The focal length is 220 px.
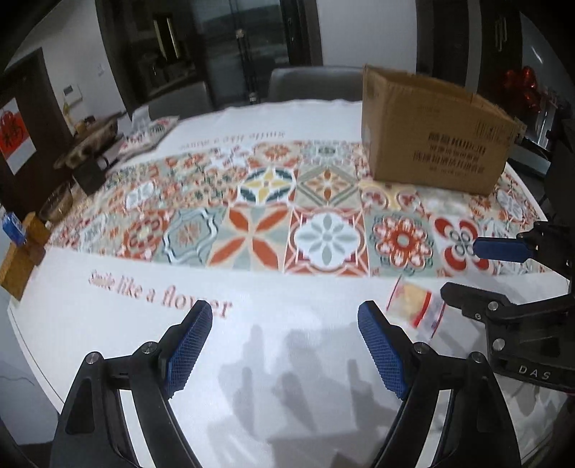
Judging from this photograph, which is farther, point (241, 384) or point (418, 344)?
point (241, 384)

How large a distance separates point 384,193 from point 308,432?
296mm

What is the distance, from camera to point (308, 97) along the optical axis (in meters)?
0.59

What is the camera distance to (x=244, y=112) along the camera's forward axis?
1.875ft

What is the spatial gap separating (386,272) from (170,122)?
75.9 cm

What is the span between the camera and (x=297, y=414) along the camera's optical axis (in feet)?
0.47

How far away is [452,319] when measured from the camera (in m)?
0.17

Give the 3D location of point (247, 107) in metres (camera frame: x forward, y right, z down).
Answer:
(0.606, -0.122, -0.441)

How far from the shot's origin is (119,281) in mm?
246

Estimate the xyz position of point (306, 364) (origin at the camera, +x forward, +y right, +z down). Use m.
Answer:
(0.169, 0.019, 0.102)

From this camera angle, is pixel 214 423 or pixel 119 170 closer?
pixel 214 423

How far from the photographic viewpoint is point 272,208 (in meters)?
0.29

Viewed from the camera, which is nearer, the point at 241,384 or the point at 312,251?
the point at 241,384

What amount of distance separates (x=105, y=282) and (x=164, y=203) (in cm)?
16.7

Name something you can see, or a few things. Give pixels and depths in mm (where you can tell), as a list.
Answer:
- wooden block [22,252]
- round table [108,324]: 206 mm

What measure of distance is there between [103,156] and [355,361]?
74.8 cm

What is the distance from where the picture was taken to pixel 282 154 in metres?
0.37

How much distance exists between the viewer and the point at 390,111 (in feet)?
0.67
